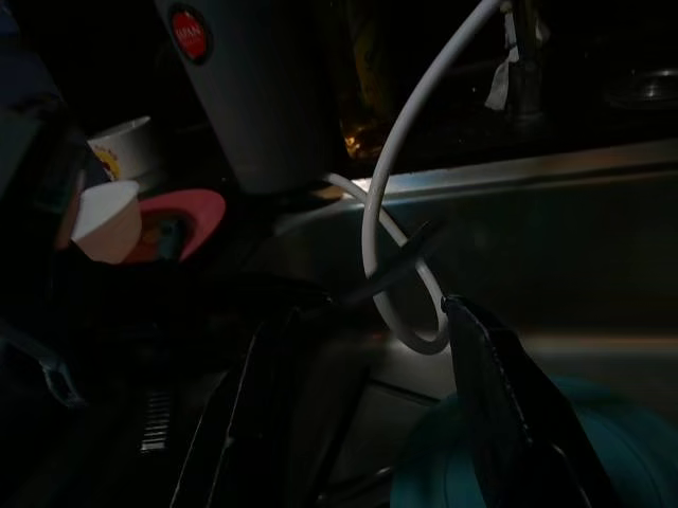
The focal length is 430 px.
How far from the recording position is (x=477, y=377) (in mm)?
86

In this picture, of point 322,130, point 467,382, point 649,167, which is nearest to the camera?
point 467,382

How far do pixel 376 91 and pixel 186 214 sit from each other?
0.734ft

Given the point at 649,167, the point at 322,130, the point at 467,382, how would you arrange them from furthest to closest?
1. the point at 322,130
2. the point at 649,167
3. the point at 467,382

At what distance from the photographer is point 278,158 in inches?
15.46

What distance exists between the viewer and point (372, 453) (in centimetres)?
35.3

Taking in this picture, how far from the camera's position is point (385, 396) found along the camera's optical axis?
1.297 feet

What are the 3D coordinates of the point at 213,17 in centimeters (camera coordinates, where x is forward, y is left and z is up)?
(33.8, 10.0, 18.1)

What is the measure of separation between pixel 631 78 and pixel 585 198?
12.5 cm

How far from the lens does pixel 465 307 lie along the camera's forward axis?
0.100 metres

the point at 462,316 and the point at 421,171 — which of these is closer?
the point at 462,316

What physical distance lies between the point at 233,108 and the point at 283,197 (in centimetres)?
8.9

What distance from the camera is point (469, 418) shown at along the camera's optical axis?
0.284 feet

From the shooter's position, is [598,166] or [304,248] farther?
[304,248]

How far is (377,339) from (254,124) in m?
0.236

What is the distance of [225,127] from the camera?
1.243ft

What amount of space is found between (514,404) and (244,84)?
1.153ft

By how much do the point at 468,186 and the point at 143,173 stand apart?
17.00 inches

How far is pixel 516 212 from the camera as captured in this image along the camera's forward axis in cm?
32.8

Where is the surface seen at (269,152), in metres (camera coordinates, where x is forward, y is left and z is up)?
(0.388, 0.063, 0.085)

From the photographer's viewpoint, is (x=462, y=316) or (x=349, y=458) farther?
(x=349, y=458)

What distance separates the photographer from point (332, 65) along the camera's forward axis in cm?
39.1

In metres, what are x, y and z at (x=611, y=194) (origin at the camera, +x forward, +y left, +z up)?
(0.304, -0.193, 0.037)
